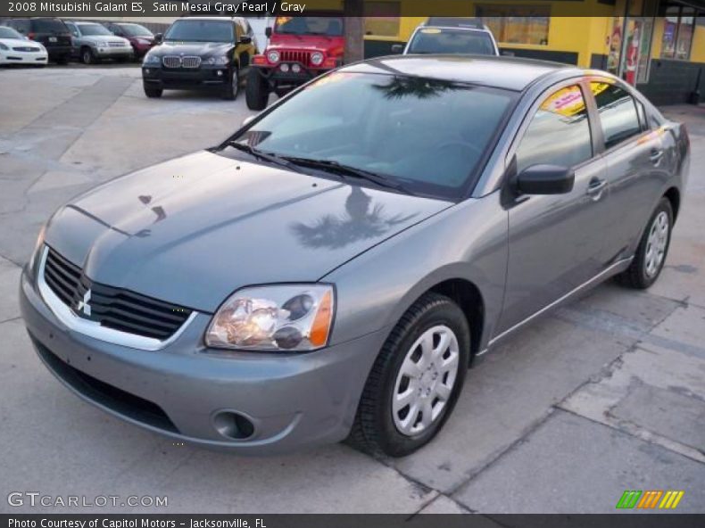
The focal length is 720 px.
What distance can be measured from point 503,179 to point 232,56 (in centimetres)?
1247

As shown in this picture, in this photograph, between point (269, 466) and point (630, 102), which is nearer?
point (269, 466)

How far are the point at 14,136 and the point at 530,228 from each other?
28.3 ft

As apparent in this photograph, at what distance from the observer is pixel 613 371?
4.01 m

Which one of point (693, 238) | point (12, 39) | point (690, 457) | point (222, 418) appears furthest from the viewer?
point (12, 39)

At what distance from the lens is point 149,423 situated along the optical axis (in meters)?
2.72

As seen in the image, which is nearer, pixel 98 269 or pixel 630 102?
pixel 98 269

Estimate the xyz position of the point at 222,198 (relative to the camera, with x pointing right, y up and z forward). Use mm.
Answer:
(-586, 296, 3246)

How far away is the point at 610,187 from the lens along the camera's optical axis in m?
4.23

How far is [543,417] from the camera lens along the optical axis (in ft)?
11.4

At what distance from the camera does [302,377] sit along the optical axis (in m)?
2.55

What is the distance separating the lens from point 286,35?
14129 millimetres

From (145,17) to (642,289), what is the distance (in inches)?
1518

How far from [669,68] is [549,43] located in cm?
528

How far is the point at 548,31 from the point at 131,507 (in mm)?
17631

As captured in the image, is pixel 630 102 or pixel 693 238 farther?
pixel 693 238

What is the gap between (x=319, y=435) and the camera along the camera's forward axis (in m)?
2.70

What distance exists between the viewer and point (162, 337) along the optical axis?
2.61 metres

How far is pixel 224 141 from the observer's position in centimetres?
430

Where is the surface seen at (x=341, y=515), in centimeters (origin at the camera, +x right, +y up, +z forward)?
(-4, -96, 274)

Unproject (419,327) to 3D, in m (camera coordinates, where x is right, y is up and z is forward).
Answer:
(0.27, -0.26, 2.92)

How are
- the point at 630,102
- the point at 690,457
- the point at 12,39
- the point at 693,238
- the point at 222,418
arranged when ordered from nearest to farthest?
the point at 222,418 < the point at 690,457 < the point at 630,102 < the point at 693,238 < the point at 12,39

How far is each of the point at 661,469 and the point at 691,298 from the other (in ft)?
8.03
